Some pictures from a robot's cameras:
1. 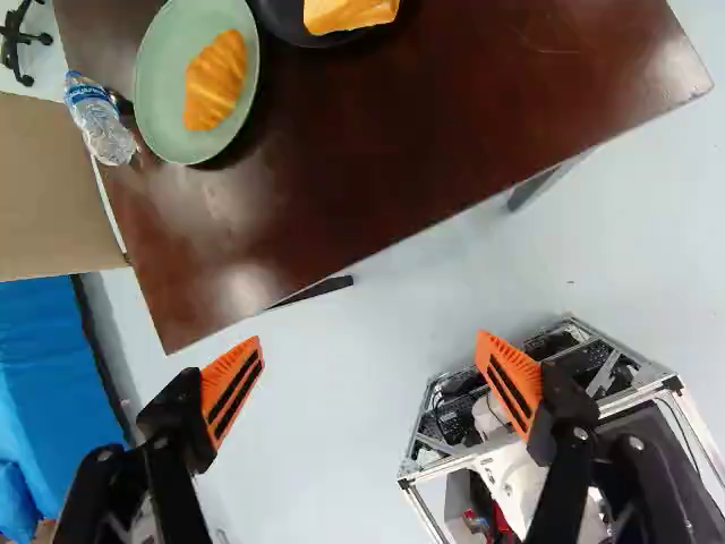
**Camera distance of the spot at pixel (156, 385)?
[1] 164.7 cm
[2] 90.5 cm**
[1] 164.7 cm

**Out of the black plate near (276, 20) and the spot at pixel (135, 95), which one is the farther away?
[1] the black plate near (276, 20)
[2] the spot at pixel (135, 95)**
[2] the spot at pixel (135, 95)

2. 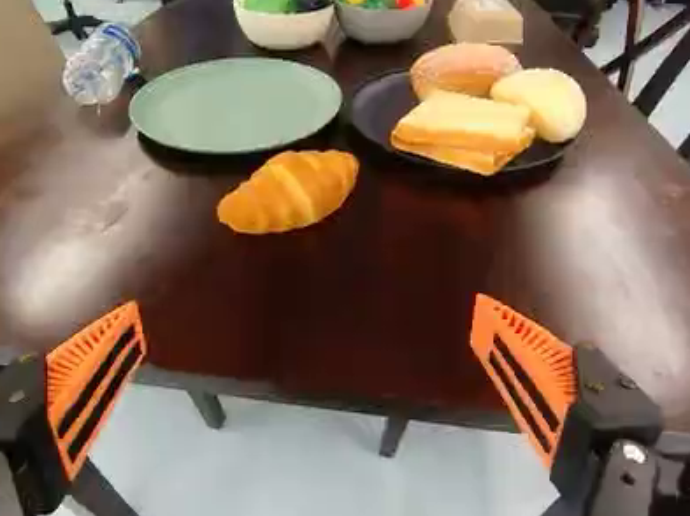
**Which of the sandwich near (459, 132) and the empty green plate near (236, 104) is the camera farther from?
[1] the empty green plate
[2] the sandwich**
[1] the empty green plate

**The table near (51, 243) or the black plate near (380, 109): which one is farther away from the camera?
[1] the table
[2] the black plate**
[2] the black plate

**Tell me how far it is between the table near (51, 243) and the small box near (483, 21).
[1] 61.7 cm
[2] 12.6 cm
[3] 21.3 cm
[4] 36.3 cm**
[1] 61.7 cm

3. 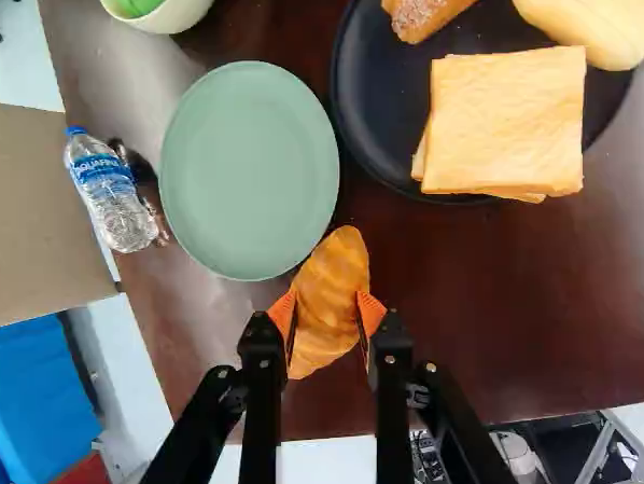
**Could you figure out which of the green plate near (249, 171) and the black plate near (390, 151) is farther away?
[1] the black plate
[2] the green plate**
[2] the green plate

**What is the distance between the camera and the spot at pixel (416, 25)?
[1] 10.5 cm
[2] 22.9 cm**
[2] 22.9 cm

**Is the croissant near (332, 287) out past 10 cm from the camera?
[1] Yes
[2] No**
[1] Yes

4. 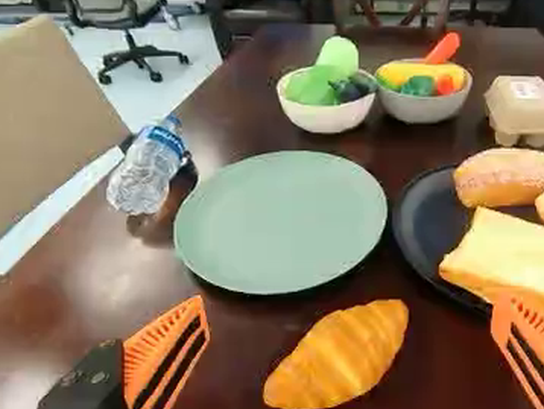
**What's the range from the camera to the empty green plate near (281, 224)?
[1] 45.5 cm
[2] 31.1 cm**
[1] 45.5 cm

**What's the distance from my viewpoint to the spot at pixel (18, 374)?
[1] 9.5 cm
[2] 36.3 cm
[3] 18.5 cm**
[2] 36.3 cm

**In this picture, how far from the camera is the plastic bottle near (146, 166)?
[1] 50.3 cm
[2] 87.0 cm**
[1] 50.3 cm

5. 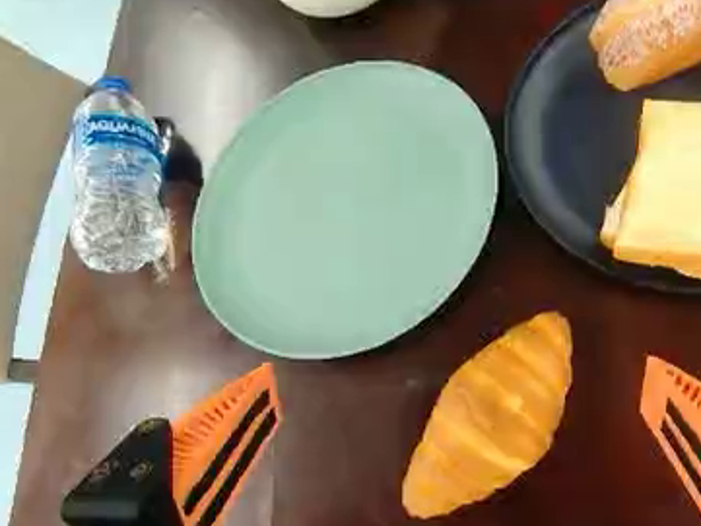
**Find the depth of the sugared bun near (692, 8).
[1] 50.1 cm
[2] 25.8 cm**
[2] 25.8 cm

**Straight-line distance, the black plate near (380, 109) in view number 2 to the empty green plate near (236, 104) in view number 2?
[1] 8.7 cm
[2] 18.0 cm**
[2] 18.0 cm

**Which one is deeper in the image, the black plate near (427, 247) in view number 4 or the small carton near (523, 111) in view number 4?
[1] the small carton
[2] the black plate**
[1] the small carton

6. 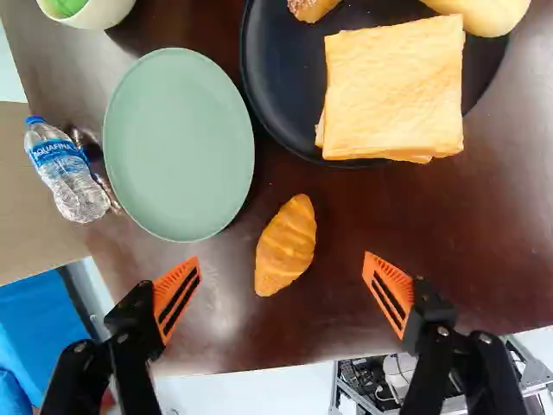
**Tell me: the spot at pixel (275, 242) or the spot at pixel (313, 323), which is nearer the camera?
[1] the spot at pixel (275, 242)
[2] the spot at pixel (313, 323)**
[1] the spot at pixel (275, 242)

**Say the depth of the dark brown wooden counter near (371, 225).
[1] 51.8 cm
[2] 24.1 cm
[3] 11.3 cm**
[2] 24.1 cm

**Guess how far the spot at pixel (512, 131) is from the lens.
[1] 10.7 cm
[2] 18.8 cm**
[2] 18.8 cm

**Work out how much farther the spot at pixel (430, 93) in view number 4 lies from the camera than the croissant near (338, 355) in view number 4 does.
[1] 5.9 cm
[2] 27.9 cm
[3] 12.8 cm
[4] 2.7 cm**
[2] 27.9 cm

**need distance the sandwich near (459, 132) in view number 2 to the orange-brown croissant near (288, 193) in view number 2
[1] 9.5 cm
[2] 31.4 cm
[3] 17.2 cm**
[3] 17.2 cm

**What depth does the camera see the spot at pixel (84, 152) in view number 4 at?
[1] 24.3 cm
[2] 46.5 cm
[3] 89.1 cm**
[3] 89.1 cm

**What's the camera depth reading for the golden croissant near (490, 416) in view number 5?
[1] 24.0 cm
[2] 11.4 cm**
[1] 24.0 cm

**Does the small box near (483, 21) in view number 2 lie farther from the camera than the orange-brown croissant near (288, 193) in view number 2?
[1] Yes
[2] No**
[1] Yes

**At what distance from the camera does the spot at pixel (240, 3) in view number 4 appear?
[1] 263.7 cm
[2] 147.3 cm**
[1] 263.7 cm

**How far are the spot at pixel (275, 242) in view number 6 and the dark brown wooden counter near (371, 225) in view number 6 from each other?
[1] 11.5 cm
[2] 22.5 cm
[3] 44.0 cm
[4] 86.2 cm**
[1] 11.5 cm

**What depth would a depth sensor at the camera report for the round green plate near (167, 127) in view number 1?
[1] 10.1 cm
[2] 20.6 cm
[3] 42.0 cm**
[3] 42.0 cm

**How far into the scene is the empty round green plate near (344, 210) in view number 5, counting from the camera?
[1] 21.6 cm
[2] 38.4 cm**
[2] 38.4 cm

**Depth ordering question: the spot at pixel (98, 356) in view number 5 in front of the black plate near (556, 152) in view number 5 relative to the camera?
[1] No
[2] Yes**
[1] No

